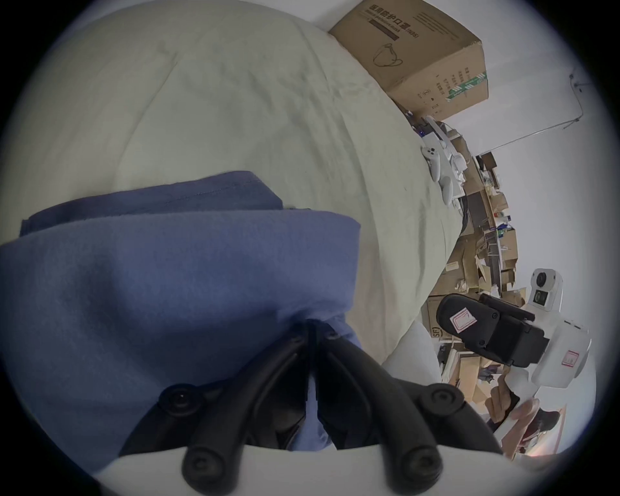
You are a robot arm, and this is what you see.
Between pixel (x=267, y=251) and pixel (x=356, y=183), which is further from where the shot was taken?
Pixel (x=356, y=183) sits farther back.

Give the 3D distance separating pixel (x=267, y=251) and pixel (x=239, y=203). In cm, please. A rough figure will do.
It comes to 4 cm.

If I drew a straight line from pixel (x=419, y=243) to pixel (x=175, y=123), how long would it be in cm? A rough figure will do.
~33 cm

Estimate depth: pixel (x=419, y=243). In cm, please. A rough figure will do.
Depth: 26 cm.

What's the distance to pixel (x=437, y=222) from the camera position in cm? A rough figure will do.
Roughly 36 cm.

For this image, is the camera closer to pixel (x=239, y=203) or not, when compared with pixel (x=197, y=307)?
no

Pixel (x=356, y=183) and pixel (x=437, y=222): distance in cm? A rough figure will do.
Best guess: 30 cm.

the depth at pixel (x=175, y=123) in cm? A rough figure will do.
Depth: 9 cm.

